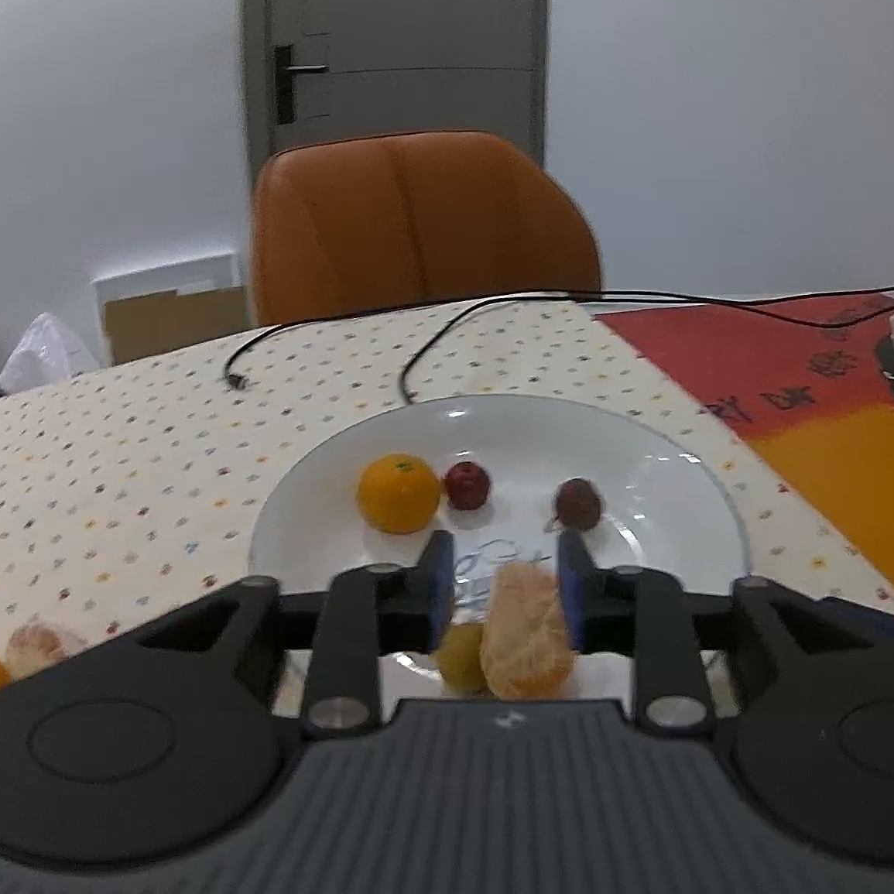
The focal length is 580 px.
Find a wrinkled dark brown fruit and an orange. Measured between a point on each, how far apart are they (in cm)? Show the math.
Wrinkled dark brown fruit: pixel (577, 504), depth ≈ 27.3 cm
Orange: pixel (400, 490), depth ≈ 26.1 cm
Offset in the image plane ≈ 8.3 cm
Depth offset = 27.3 - 26.1 = 1.2 cm
Distance = √(offset in the image plane² + depth offset²) = √(8.3² + 1.2²) = 8.4 cm
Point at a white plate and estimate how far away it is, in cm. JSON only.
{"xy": [671, 518], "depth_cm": 26.2}
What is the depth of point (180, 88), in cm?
120.8
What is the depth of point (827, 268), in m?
0.83
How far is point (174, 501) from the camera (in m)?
0.29
